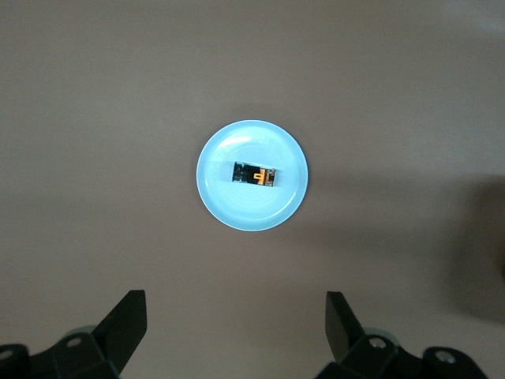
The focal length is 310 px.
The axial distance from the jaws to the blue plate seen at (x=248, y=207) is 37.1 cm.
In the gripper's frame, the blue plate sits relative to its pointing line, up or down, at 0.5 cm up.
